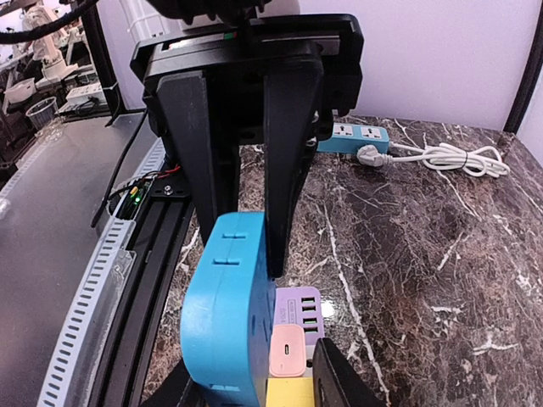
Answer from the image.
Measured from the camera, the closer of the spot at pixel 361,142 and the spot at pixel 297,355 is the spot at pixel 297,355.
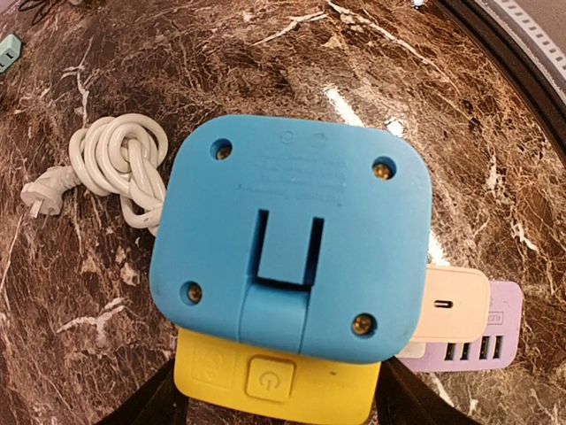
Measured from the camera, the closer of the spot at pixel 463,139 and the spot at pixel 363,294 is the spot at pixel 363,294.
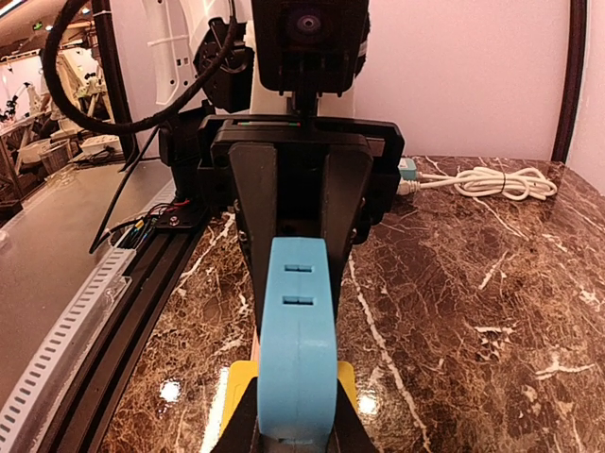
Measured from the camera, the closer of the spot at pixel 146,255 and the spot at pixel 245,327 is the spot at pixel 245,327.
